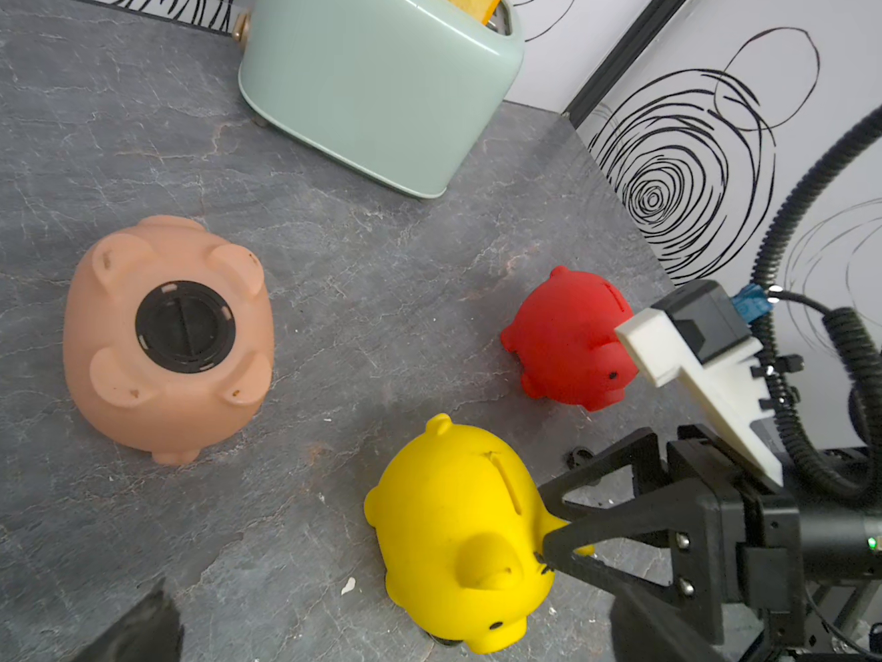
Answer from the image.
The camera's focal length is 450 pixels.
Nudge the pink piggy bank at (169, 335) a little rightward in the picture: are the red piggy bank at (563, 335) and the pink piggy bank at (169, 335) then closer together or further apart?
=> closer together
If this were one lens of a stereo pair, which would show the smaller disparity between left and right images: the red piggy bank at (563, 335) or the pink piggy bank at (169, 335)?
=> the red piggy bank
If the camera's far clipping plane were pulled steadily inward, which of the red piggy bank at (563, 335) or the pink piggy bank at (169, 335) would get clipped first?
=> the red piggy bank
Suppose a toss meant for the pink piggy bank at (169, 335) hit the red piggy bank at (563, 335) instead. Did it go wide to the right or left of the target, as seen by the camera?
=> right
